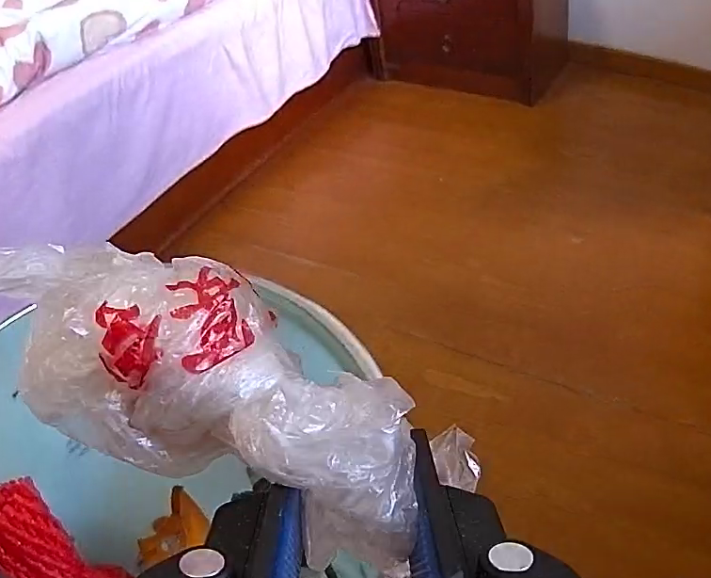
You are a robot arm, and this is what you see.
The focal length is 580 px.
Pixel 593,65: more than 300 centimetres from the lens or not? Nope.
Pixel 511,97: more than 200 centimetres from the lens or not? Nope.
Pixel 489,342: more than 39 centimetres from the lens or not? Yep.
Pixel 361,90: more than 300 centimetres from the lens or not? Nope.
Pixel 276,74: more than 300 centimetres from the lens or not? Nope.
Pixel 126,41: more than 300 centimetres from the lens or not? Nope.
